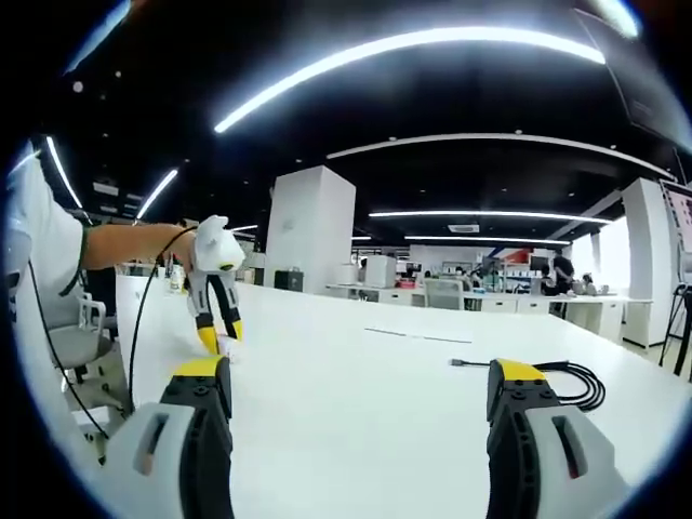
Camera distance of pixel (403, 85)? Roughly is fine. 6 ft
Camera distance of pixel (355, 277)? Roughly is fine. 10 ft
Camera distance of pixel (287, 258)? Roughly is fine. 11 ft
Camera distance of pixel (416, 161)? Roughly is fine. 11 ft
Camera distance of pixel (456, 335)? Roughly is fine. 2 ft
